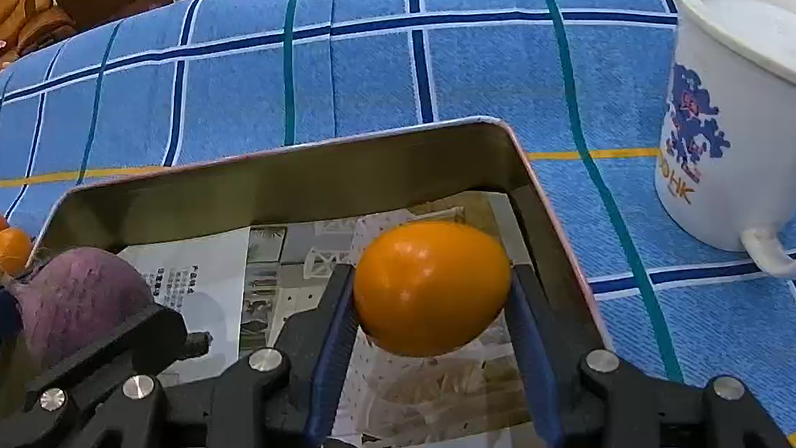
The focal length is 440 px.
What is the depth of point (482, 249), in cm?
10.5
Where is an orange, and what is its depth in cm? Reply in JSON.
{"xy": [432, 286], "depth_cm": 9.7}
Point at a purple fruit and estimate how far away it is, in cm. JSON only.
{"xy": [83, 304], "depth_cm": 9.0}
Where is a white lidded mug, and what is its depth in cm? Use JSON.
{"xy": [760, 115], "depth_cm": 11.4}
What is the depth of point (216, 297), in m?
0.160
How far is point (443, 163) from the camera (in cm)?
17.4
